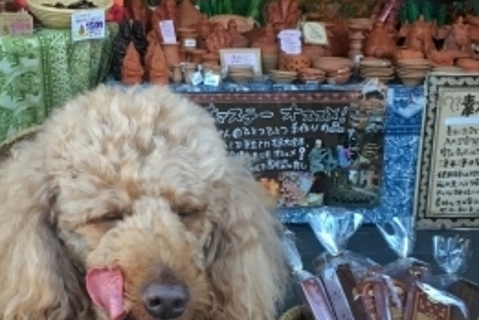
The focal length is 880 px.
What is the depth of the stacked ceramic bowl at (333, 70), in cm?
342.6
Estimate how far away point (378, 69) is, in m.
3.432
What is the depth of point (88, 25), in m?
3.351
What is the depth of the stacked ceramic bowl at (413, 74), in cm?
342.6
